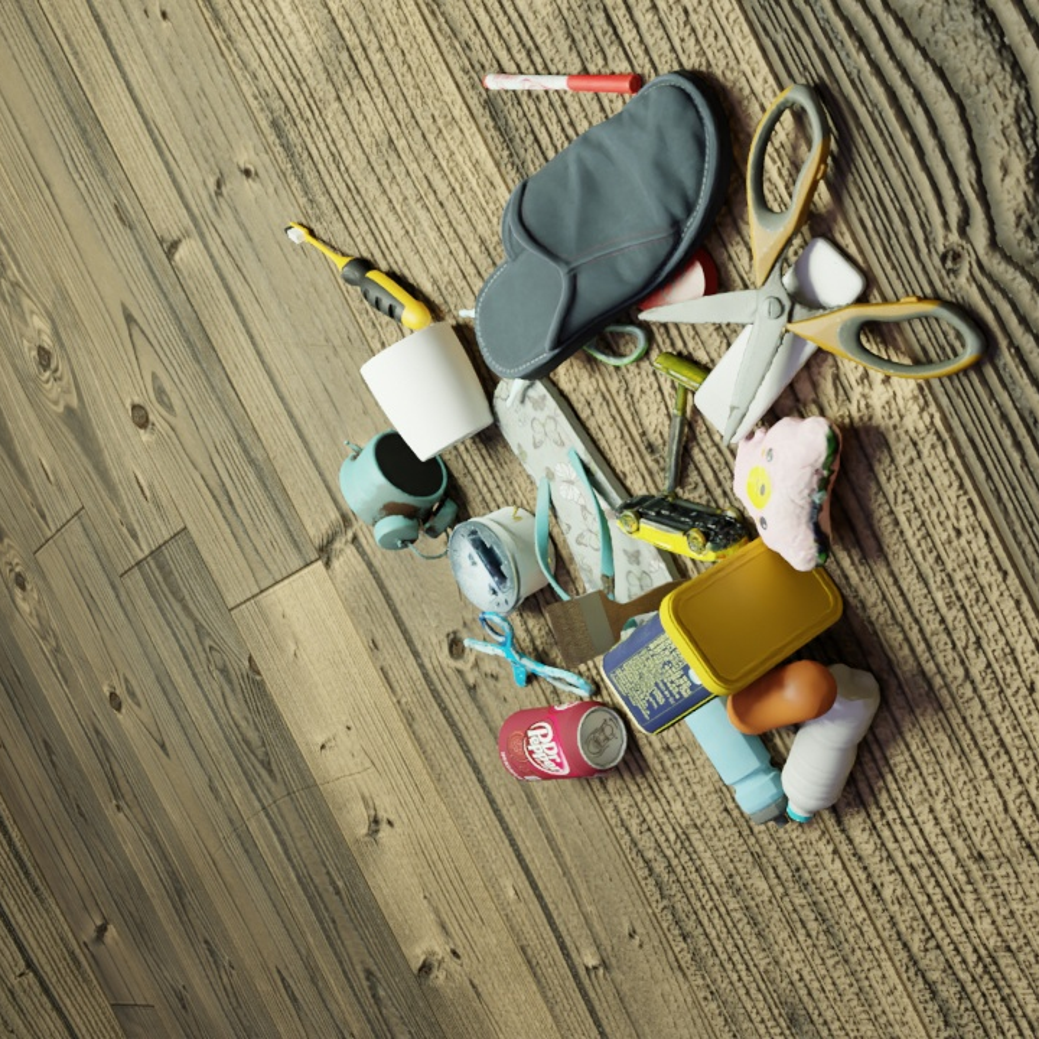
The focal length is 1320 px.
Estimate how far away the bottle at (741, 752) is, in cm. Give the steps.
Edges: (706, 703), (781, 820)
Actual size parallel to the image plane ≈ 10.5 cm
Size in the image = √((781 - 706)² + (820 - 703)²) = 139 px
Depth = focal length · actual size / size in the image = 1320 · 10.5 / 139 = 99.7 cm
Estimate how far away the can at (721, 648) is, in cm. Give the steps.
Edges: (618, 700), (822, 568)
Actual size parallel to the image plane ≈ 16.5 cm
Size in the image = √((822 - 618)² + (700 - 568)²) = 243 px
Depth = focal length · actual size / size in the image = 1320 · 16.5 / 243 = 89.6 cm
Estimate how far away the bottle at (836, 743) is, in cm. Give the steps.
Edges: (860, 670), (795, 820)
Actual size parallel to the image plane ≈ 11.5 cm
Size in the image = √((860 - 795)² + (820 - 670)²) = 163 px
Depth = focal length · actual size / size in the image = 1320 · 11.5 / 163 = 93.1 cm
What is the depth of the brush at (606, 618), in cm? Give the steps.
Edges: (549, 626), (680, 582)
Actual size parallel to the image plane ≈ 9.8 cm
Size in the image = √((680 - 549)² + (626 - 582)²) = 138 px
Depth = focal length · actual size / size in the image = 1320 · 9.8 / 138 = 93.7 cm
